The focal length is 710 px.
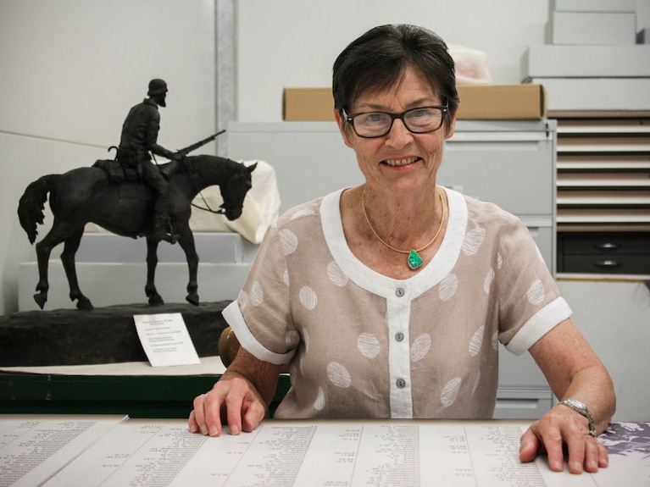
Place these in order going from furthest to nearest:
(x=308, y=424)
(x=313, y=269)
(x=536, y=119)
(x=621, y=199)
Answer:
(x=621, y=199)
(x=536, y=119)
(x=313, y=269)
(x=308, y=424)

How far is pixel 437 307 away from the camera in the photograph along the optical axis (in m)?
1.20

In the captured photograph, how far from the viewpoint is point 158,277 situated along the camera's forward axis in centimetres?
207

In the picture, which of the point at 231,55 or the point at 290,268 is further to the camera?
the point at 231,55

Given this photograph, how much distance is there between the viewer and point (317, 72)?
3893 millimetres

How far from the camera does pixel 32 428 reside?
105 cm

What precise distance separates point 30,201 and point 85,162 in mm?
686

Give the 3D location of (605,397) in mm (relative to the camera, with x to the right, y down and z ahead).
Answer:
(397, 219, 1012)

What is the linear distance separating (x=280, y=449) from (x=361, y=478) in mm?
152

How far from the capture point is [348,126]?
1188 millimetres

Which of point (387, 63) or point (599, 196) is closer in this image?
point (387, 63)

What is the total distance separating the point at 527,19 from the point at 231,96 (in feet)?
5.35

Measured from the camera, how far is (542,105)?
2768mm

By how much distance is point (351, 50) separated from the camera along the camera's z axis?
3.82ft

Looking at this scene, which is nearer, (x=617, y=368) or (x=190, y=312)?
(x=190, y=312)

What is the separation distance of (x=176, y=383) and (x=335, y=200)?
2.01ft

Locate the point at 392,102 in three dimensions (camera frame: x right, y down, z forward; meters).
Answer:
(0.11, -0.22, 1.13)

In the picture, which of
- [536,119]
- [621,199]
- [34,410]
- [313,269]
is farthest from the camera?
[621,199]

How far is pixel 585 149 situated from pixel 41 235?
2.51m

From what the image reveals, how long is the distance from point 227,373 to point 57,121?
4.41 ft

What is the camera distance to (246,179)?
199cm

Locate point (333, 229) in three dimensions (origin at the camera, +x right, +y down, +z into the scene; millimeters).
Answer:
(15, -26, 1273)

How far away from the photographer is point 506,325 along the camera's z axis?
123 cm
